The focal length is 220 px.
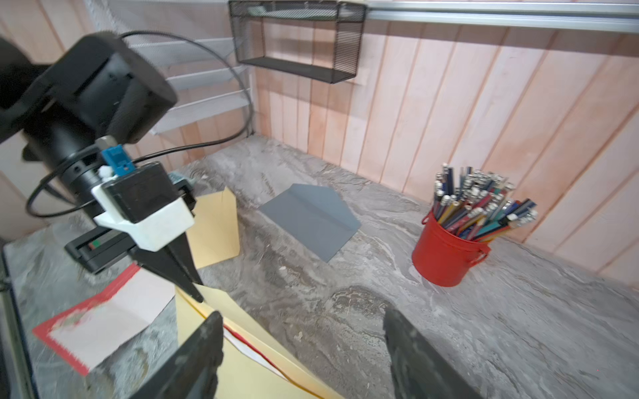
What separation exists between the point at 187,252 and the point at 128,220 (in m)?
0.074

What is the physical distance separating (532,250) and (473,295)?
21.2 centimetres

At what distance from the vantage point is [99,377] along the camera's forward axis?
300mm

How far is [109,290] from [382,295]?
48.0 centimetres

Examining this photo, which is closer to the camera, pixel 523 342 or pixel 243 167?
pixel 523 342

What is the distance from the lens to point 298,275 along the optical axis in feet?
1.394

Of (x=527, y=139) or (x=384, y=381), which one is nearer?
(x=384, y=381)

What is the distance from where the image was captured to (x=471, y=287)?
16.28 inches

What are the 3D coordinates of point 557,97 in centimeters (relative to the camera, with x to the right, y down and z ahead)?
(44.0, -16.2, 39.0)

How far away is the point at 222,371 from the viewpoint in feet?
0.690

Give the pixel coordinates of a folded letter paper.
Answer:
[249,345]

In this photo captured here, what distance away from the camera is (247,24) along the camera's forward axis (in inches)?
26.43

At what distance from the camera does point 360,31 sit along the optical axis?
1.670 feet

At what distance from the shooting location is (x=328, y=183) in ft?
2.132

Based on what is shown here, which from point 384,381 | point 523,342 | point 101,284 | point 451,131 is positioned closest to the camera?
point 384,381

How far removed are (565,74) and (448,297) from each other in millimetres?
404

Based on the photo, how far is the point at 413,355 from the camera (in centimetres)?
7.1

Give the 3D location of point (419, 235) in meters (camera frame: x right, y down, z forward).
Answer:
(0.256, 0.082, 0.508)
